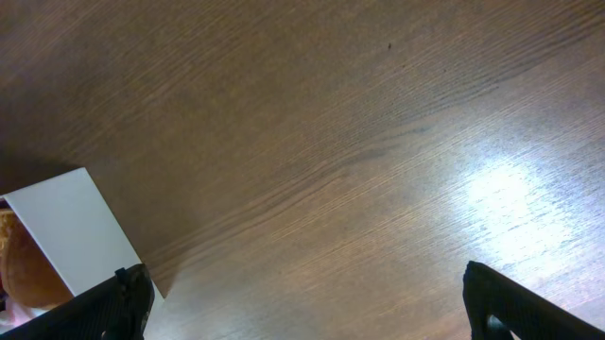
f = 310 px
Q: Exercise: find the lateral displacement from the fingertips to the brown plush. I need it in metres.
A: left: 0.269
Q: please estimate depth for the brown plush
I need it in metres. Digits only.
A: 0.304
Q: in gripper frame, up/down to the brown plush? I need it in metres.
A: down: 0.159
